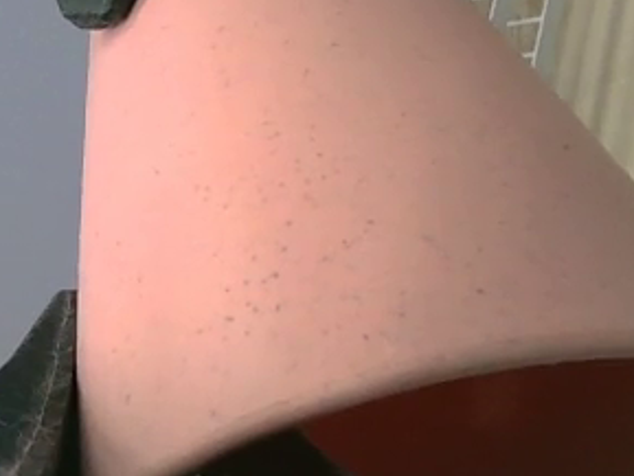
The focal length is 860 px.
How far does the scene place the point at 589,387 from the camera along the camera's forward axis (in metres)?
0.135

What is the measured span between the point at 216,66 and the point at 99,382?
42 mm

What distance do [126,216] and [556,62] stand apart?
0.544 metres

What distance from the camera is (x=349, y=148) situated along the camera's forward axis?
95 mm

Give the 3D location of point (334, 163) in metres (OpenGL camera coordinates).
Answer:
(0.002, 0.008, -0.093)

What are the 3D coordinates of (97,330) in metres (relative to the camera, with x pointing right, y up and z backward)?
(-0.026, -0.011, -0.100)

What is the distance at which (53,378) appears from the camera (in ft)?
0.334

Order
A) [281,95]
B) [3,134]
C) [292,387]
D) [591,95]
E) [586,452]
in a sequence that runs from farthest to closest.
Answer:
[3,134] > [591,95] > [586,452] > [281,95] > [292,387]

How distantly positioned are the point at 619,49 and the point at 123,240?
1.745 ft

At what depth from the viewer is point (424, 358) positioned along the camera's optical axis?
0.077 meters

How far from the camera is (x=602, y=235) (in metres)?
0.091

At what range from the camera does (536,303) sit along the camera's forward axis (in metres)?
0.082

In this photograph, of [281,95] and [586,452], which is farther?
[586,452]

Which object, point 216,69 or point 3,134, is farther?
point 3,134

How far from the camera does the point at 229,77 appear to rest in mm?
106

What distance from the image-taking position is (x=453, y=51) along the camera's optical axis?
0.109m

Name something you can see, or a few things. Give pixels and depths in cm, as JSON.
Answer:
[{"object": "pink cup", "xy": [393, 148], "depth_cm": 9.4}]

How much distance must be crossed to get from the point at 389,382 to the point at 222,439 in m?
0.016
